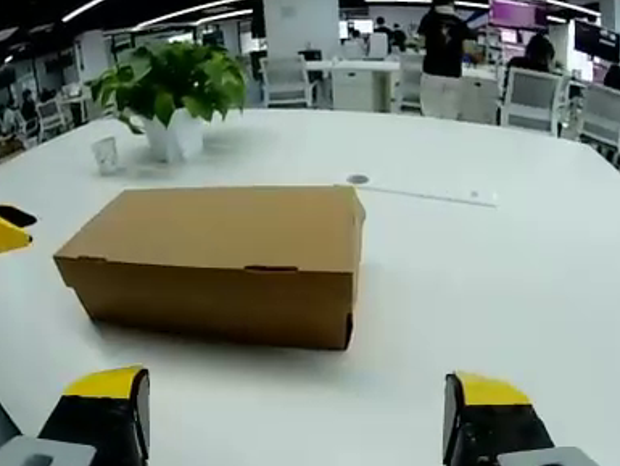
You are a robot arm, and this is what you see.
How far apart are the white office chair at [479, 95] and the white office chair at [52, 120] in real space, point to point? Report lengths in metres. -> 5.545
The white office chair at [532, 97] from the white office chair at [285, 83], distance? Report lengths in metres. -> 2.341
